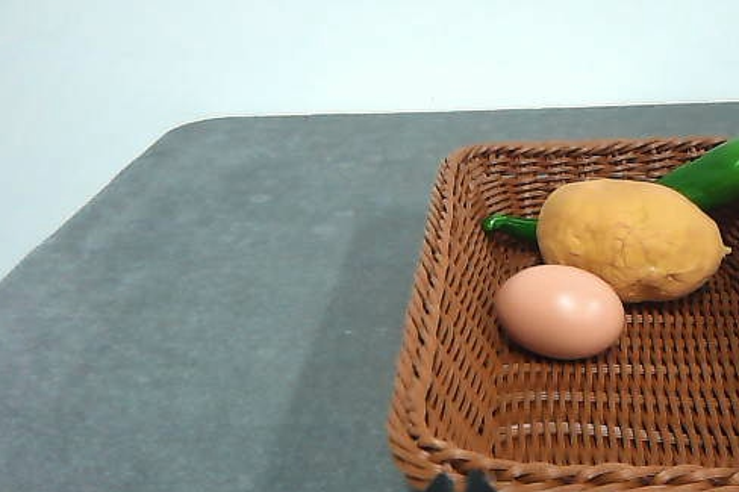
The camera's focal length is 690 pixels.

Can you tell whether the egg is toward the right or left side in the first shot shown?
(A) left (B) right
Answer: B
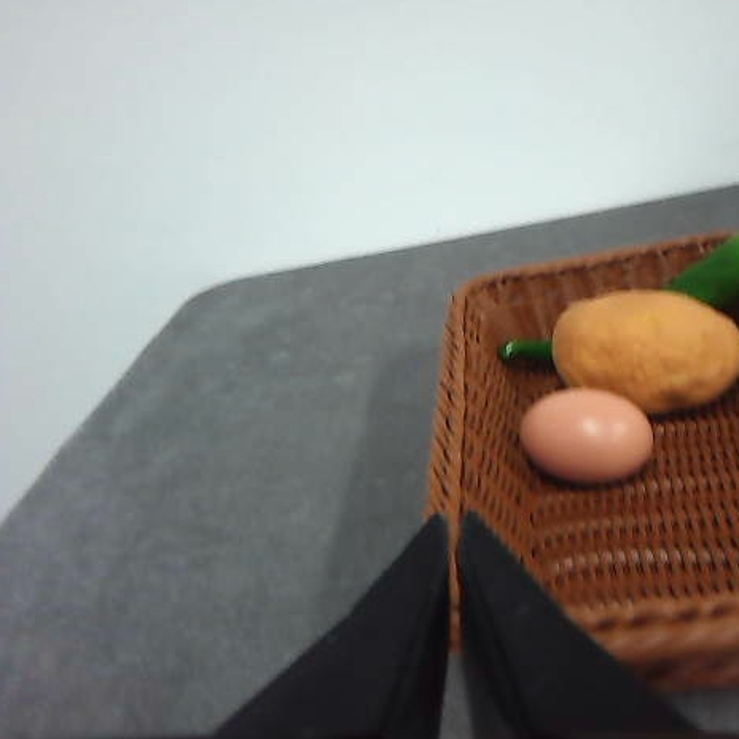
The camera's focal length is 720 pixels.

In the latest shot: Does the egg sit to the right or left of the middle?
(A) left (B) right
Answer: B
